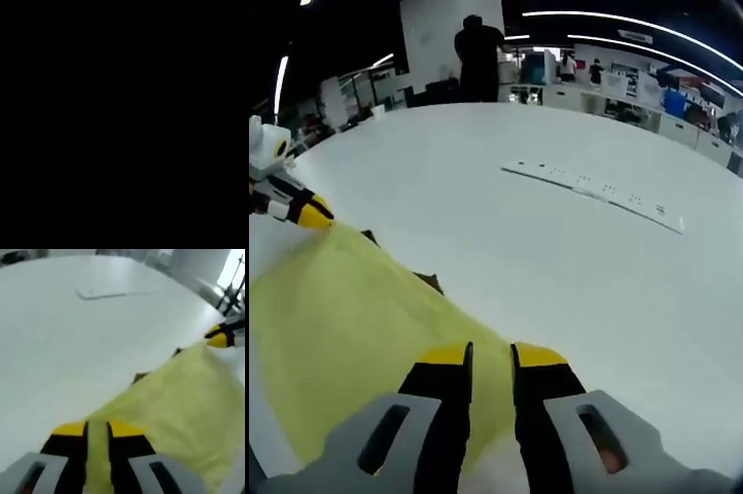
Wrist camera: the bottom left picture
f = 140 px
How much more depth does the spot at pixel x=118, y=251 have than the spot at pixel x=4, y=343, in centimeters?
164.1 centimeters
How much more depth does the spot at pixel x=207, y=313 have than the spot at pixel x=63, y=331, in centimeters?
29.9 centimeters
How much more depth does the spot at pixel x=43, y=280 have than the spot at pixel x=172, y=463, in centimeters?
24.6 centimeters
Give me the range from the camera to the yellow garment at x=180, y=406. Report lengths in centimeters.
18.2 centimeters
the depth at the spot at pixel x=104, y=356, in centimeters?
20.1 centimeters
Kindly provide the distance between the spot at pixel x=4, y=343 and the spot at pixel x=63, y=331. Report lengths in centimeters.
10.2 centimeters
